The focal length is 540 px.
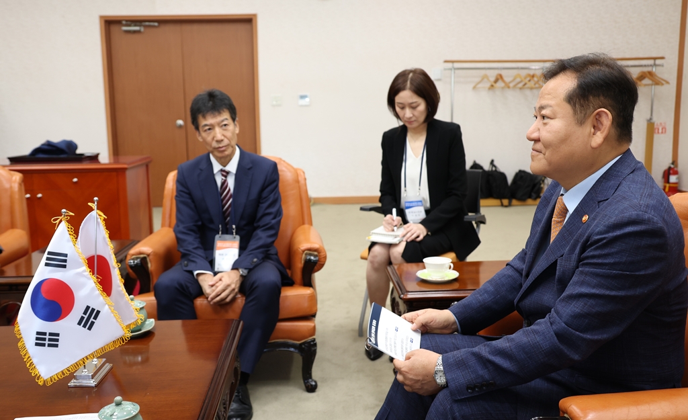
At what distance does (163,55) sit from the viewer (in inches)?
256

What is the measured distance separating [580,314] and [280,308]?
55.7 inches

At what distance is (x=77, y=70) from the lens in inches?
252

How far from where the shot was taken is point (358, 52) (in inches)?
258

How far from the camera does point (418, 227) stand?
277 centimetres

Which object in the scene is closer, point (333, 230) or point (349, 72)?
point (333, 230)

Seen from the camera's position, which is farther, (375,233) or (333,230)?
(333,230)

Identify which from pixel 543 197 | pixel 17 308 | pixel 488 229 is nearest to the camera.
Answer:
pixel 543 197

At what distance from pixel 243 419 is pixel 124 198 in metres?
2.10

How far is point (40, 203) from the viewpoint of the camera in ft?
12.1

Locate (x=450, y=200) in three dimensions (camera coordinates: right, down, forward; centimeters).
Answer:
(55, -5, 283)

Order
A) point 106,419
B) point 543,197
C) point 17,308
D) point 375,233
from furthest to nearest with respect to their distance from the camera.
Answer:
point 375,233 → point 17,308 → point 543,197 → point 106,419

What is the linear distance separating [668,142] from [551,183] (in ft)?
21.0

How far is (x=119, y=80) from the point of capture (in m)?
6.55

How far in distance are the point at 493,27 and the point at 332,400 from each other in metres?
5.54

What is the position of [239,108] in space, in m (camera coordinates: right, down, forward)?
(-1.29, -1.25, 6.69)

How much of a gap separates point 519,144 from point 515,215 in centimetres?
117

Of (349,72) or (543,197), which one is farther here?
(349,72)

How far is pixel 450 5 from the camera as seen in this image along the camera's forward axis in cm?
649

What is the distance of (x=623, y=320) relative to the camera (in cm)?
117

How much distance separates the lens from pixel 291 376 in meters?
2.51

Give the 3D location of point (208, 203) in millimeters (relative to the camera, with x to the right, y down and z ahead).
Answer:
(-640, -29, 2568)

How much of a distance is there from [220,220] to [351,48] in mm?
4495
